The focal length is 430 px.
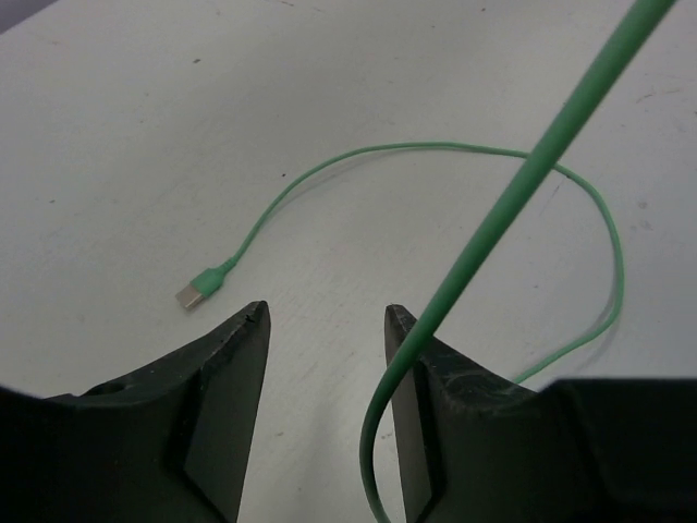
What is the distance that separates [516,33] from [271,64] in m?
0.217

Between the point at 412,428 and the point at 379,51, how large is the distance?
362 mm

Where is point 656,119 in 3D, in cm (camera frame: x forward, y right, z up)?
(30.8, 23.0, 10.6)

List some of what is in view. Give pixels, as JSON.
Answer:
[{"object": "cable", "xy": [511, 201]}]

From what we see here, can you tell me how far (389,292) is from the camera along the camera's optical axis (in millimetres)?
262

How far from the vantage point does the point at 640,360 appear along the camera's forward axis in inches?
8.98

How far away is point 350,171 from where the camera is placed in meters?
0.311

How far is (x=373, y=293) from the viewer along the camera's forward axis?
0.262 m

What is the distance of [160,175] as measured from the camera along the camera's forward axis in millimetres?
327

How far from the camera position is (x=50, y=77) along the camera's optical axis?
15.84 inches

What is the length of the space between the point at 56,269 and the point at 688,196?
426 millimetres

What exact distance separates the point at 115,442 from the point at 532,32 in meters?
0.435

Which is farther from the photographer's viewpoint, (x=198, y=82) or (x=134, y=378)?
(x=198, y=82)

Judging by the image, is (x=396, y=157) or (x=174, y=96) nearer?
(x=396, y=157)

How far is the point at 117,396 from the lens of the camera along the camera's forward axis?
0.070 meters

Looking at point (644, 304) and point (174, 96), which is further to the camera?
point (174, 96)

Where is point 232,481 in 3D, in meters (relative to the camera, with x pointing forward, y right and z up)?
(0.105, -0.027, -0.053)

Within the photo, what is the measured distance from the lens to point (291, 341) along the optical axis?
0.253 meters
